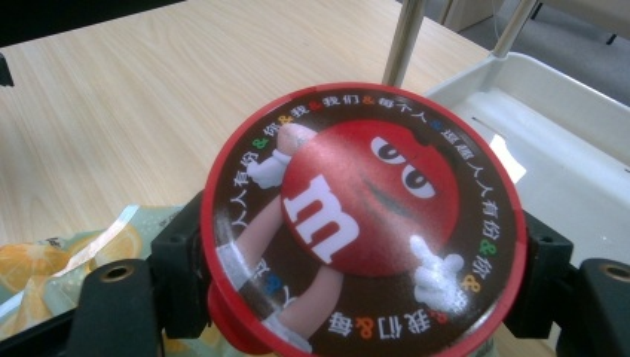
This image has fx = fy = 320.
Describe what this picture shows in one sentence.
A black gripper holds a round container with a red M&M's character on its lid above a light wooden table, with a fruit-patterned package and a white tray nearby.
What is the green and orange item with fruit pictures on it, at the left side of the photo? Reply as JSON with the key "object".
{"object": "package"}
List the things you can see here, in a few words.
M&M's container, fruit-patterned package, white tray, metal poles, wooden table, black gripper
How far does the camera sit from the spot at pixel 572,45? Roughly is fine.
about 72 inches
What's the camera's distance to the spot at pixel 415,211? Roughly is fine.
about 3 inches
